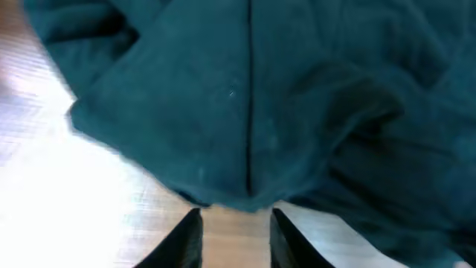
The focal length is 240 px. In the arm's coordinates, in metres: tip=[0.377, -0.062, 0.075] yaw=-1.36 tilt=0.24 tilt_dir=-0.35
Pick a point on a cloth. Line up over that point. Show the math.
Cloth: at (293, 100)
Going straight down, the gripper lands at: (230, 193)
Error right in the image ≈ 0.033 m
Error up in the image ≈ 0.043 m
Image right, in the arm's axes = (cos(yaw), sin(yaw)) = (cos(-1.36), sin(-1.36)) = (0.209, -0.978)
Image up, in the arm's axes = (-sin(yaw), cos(yaw)) = (0.978, 0.209)
Move = error right * image right + error up * image up = 0.033 * (0.209, -0.978) + 0.043 * (0.978, 0.209) = (0.049, -0.023) m
Target = tip + move = (0.377, -0.062) + (0.049, -0.023) = (0.426, -0.085) m
Length of the move = sqrt(0.049^2 + (-0.023)^2) = 0.054 m
Lined up before moving (within 0.02 m)? 0.054 >= 0.02, so no
